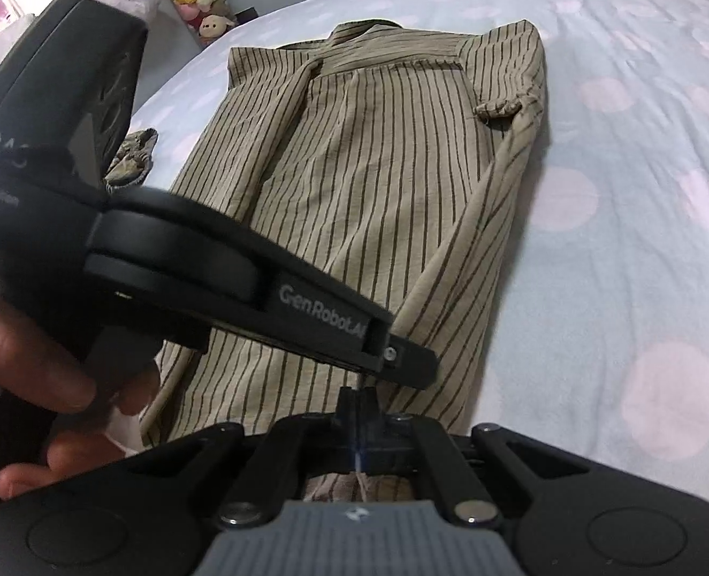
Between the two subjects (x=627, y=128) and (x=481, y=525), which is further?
(x=627, y=128)

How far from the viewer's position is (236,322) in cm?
8.7

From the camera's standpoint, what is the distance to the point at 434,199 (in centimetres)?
32.5

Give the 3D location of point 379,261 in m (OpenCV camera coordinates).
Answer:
(0.019, -0.021, 0.308)

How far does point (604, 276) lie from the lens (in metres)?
0.237

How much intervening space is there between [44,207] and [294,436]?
0.076 m

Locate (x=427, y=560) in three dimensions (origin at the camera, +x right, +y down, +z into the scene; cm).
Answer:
(1.0, 3.7, 4.5)

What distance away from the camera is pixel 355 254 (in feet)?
1.038

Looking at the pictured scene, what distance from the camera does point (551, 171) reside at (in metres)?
0.303

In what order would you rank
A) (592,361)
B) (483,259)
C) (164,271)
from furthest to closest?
1. (483,259)
2. (592,361)
3. (164,271)

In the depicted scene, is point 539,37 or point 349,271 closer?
point 349,271

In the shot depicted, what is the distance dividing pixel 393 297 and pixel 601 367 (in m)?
0.150

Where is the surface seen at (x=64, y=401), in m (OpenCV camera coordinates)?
(-0.078, 0.029, 0.084)

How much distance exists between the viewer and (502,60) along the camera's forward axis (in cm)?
39.8

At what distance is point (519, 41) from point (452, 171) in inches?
9.72

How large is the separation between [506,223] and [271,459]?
25.0 cm

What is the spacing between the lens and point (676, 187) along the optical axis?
0.817 ft

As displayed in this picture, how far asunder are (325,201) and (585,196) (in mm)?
235

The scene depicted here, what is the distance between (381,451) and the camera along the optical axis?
8.9 centimetres

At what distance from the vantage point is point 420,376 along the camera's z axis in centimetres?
18.4

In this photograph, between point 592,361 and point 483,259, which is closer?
point 592,361

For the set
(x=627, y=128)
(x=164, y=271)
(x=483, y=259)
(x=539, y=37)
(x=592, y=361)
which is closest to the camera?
(x=164, y=271)

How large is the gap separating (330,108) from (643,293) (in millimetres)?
419
